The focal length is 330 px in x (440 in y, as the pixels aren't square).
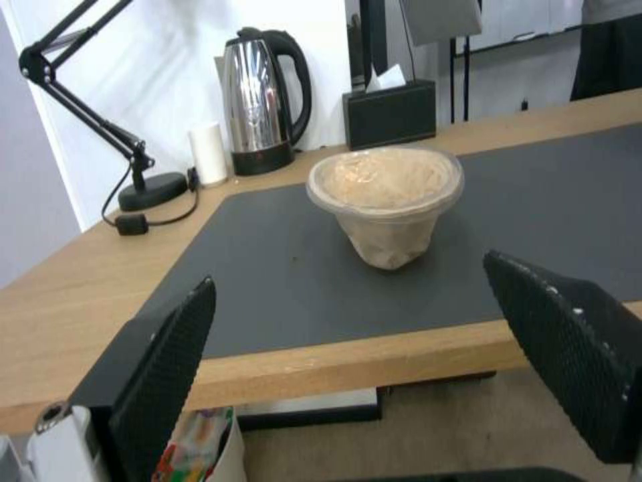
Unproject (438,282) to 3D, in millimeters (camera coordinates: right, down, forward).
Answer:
(104, 27, 295)

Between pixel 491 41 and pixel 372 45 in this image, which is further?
pixel 491 41

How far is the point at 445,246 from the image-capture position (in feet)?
1.13

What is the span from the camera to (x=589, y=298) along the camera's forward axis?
0.08 m

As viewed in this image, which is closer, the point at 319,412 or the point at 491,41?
the point at 319,412

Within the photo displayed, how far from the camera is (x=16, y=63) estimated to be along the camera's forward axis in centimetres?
82.2

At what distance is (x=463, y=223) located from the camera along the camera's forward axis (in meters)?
0.38

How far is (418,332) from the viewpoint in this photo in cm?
24.5

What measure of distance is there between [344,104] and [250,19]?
27.8 centimetres

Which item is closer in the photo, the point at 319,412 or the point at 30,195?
the point at 30,195

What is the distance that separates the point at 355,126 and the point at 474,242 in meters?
0.46

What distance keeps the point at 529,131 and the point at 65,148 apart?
1174mm

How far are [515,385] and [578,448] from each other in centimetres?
24.3

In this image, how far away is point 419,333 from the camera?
243 mm

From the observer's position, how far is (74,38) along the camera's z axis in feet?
1.97

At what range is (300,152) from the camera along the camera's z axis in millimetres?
892

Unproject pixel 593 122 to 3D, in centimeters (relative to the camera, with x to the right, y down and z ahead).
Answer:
(54.5, -18.2, 65.6)

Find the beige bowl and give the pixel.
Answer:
(386,201)
